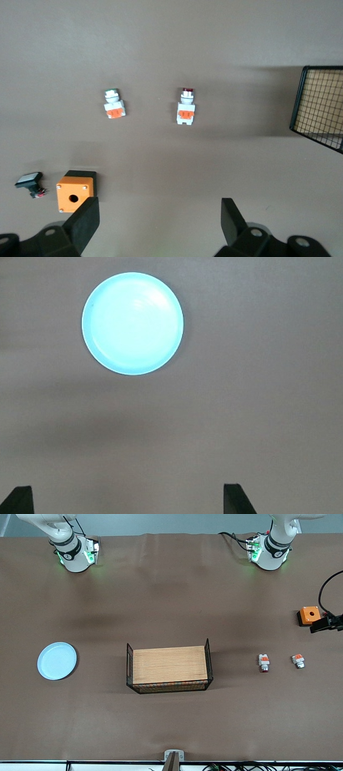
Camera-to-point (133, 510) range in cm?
66.8 centimeters
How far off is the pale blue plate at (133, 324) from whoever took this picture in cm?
59.3 centimeters
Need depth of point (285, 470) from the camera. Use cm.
66.6 centimeters
